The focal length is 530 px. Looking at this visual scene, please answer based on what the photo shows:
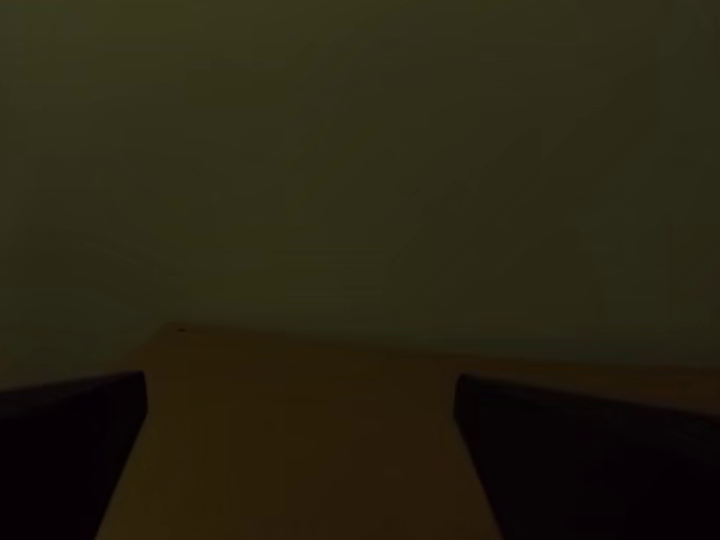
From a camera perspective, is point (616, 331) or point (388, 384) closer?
point (388, 384)

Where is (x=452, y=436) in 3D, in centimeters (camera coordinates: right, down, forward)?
(7.4, 12.9, 39.1)

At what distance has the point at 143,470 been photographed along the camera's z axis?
11.77 inches

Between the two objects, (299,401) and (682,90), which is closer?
(299,401)

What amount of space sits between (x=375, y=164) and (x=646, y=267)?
35.5cm

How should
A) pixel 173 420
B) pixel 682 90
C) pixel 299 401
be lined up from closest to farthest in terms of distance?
pixel 173 420 → pixel 299 401 → pixel 682 90

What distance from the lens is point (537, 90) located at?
538 millimetres

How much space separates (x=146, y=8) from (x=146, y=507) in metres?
0.535

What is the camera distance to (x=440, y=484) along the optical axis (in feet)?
1.066

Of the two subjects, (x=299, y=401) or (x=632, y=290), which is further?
(x=632, y=290)

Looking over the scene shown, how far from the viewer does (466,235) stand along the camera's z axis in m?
0.574

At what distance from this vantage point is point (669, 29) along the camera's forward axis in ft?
1.685

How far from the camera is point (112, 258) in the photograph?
59.2cm

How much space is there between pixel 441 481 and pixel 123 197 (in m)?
0.475

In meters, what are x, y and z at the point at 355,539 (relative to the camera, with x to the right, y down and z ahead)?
(0.001, 0.152, 0.268)

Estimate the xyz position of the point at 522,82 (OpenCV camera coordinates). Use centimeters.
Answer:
(18.4, -20.4, 53.7)

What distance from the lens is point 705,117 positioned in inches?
21.05

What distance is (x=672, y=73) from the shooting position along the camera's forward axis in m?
0.526

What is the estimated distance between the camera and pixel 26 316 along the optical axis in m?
0.620

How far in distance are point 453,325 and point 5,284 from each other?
60.0 cm

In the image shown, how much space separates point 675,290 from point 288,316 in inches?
19.10

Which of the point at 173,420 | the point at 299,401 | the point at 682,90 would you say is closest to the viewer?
the point at 173,420

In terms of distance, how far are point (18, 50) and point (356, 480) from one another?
2.130 ft
